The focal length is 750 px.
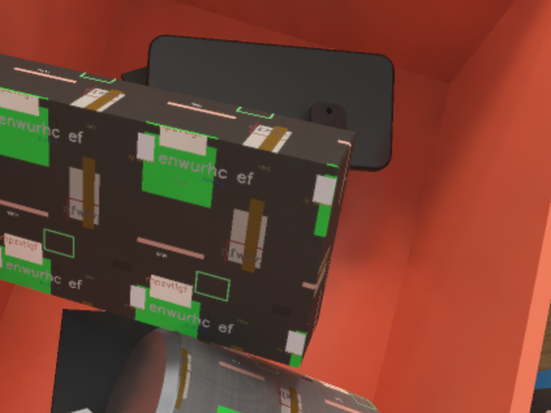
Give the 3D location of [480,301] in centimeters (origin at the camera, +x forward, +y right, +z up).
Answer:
(34.7, 9.3, -4.3)

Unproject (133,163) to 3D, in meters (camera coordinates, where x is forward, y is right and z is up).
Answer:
(0.277, -0.053, 0.016)

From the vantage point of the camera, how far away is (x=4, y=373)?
0.464 meters

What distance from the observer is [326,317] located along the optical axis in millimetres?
499

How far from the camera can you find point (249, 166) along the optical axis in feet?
0.868

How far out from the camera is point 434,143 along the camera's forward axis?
0.543 m

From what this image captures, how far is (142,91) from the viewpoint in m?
0.295

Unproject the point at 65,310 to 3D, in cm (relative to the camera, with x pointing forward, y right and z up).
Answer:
(36.0, -10.3, -5.1)

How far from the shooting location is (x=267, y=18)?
0.541 m

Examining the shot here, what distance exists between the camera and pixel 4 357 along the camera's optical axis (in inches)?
18.39

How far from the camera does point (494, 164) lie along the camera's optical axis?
1.281ft

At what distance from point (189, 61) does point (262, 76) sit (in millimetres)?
44

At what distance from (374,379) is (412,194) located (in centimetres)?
13.1

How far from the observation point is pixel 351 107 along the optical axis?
45.9 centimetres
